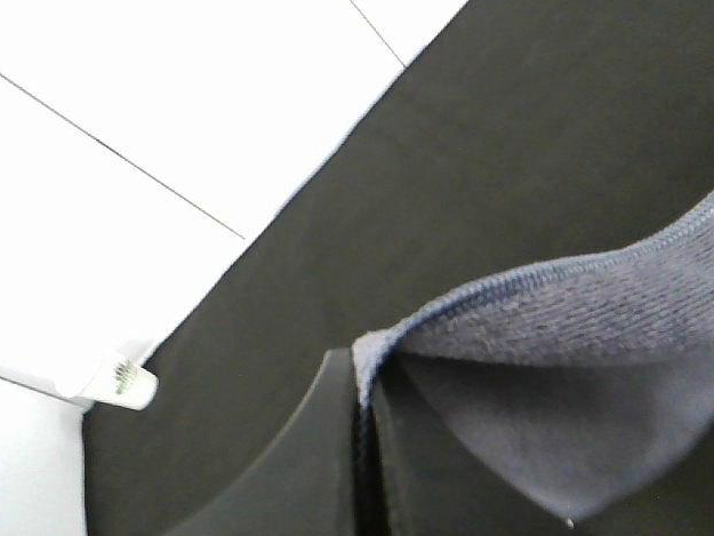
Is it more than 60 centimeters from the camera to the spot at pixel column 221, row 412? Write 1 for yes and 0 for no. 1
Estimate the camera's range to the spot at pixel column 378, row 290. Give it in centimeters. 68.1
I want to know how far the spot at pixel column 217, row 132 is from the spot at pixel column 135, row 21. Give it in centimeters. 17.8
